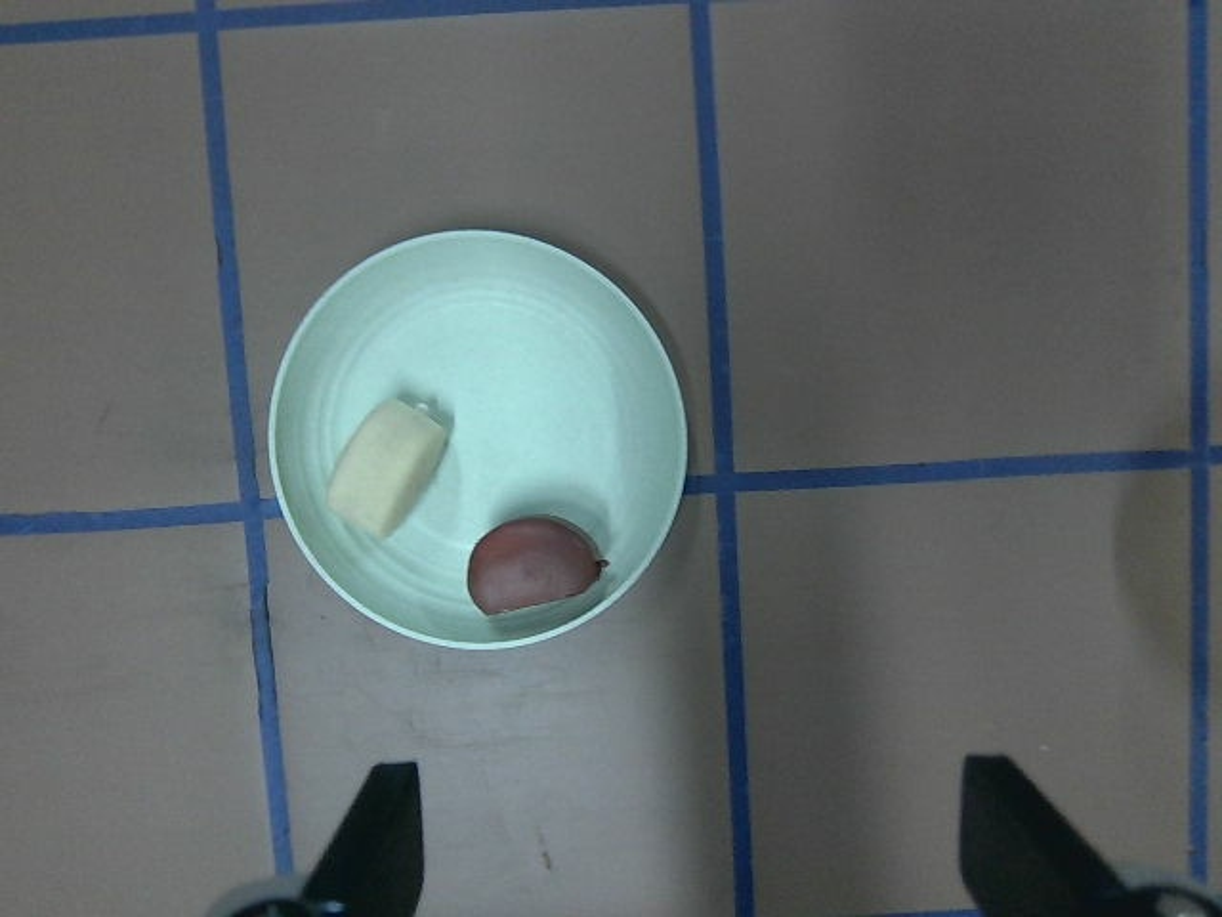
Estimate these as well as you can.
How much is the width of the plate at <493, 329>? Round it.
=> Something like 20 centimetres.
